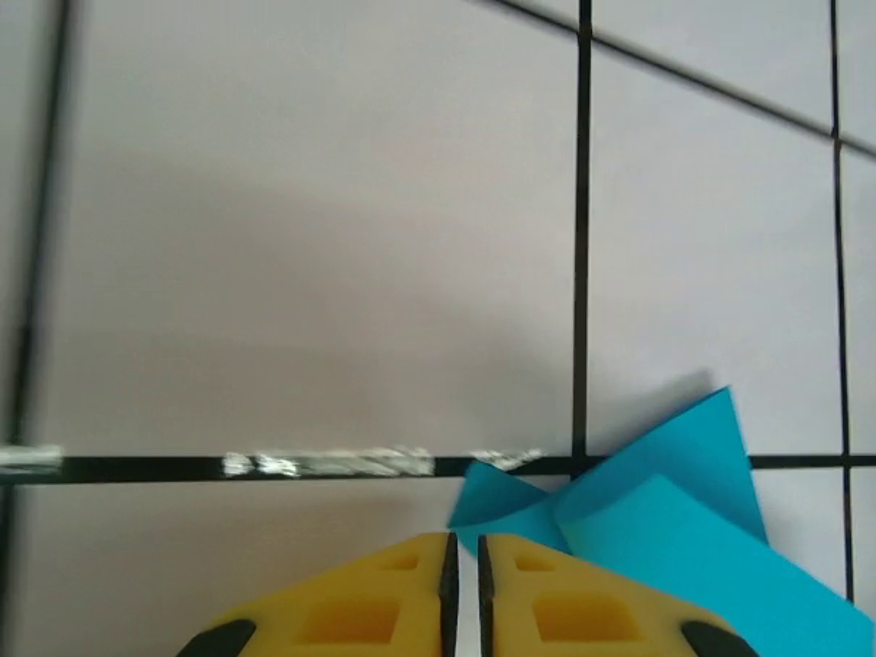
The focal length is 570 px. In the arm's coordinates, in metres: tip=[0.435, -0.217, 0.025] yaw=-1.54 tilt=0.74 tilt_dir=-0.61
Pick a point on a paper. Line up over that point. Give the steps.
Paper: at (655, 536)
Spot straight below the gripper: (429, 541)
Offset right in the picture: about 0.053 m
Offset up in the picture: about -0.004 m
Picture right, in the arm's axes = (cos(yaw), sin(yaw)) = (cos(-1.54), sin(-1.54)) = (0.031, -1.000)
Picture up, in the arm's axes = (-sin(yaw), cos(yaw)) = (1.000, 0.031)
Move = offset right * picture right + offset up * picture up = 0.053 * (0.031, -1.000) + (-0.004) * (1.000, 0.031) = (-0.002, -0.053) m
New position = tip + move = (0.435, -0.217) + (-0.002, -0.053) = (0.433, -0.270) m
Length of the move = sqrt((-0.002)^2 + (-0.053)^2) = 0.053 m
Lined up before the move (within 0.02 m)? 0.053 >= 0.02, so no
